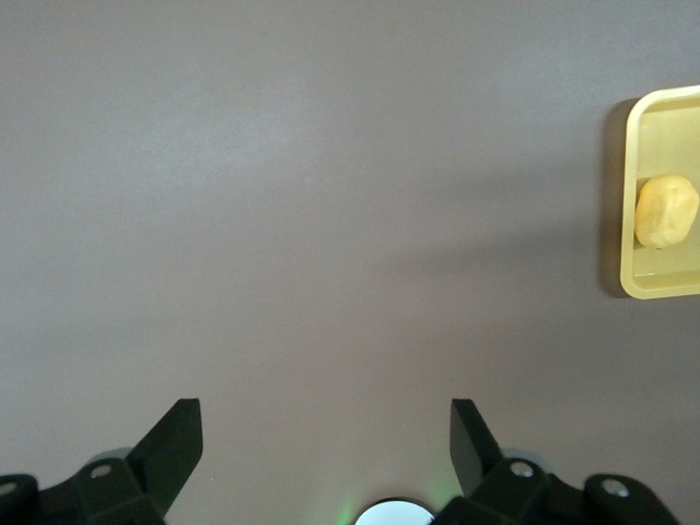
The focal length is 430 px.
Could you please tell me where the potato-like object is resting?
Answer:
In the yellow tray
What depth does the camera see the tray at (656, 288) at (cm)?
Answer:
around 55.9 cm
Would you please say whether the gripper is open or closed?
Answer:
It's open
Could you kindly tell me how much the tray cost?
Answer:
I can't tell from the photo
